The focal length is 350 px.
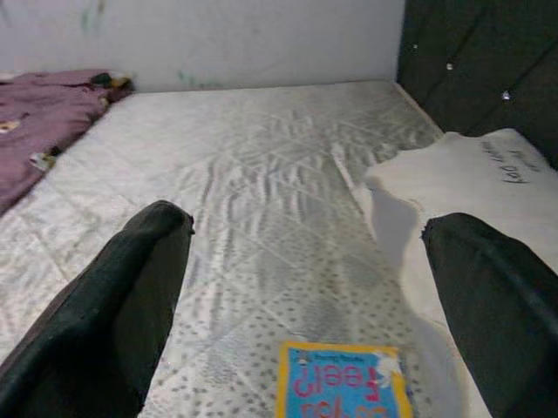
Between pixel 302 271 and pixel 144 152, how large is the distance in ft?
2.09

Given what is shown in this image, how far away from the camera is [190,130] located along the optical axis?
3.708 ft

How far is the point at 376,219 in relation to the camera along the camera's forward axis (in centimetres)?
63.5

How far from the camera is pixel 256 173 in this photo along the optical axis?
89.9 centimetres

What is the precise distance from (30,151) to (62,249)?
1.530ft

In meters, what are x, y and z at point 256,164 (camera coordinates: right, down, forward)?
(-0.057, -0.109, 0.939)

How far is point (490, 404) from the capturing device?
0.08 metres

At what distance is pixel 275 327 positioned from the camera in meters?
0.54

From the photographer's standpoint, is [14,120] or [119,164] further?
[14,120]

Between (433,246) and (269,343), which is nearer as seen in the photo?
(433,246)

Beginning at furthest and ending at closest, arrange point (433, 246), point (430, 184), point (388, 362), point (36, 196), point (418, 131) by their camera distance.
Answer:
point (418, 131)
point (36, 196)
point (430, 184)
point (388, 362)
point (433, 246)

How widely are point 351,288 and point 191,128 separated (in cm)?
77.9

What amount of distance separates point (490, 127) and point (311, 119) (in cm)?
51.3

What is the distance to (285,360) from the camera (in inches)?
19.36

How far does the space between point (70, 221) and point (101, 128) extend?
512mm

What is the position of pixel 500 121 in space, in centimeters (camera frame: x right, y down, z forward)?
(47.2, -18.0, 76.1)

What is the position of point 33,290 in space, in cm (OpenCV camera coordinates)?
(-42.6, 14.8, 62.5)

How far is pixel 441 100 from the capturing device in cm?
101.4

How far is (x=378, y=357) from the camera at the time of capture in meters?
0.49

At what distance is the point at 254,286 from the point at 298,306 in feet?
0.28

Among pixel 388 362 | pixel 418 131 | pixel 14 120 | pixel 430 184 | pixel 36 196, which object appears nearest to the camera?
pixel 388 362

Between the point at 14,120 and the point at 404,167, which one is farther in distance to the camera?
the point at 14,120

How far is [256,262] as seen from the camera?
649 mm
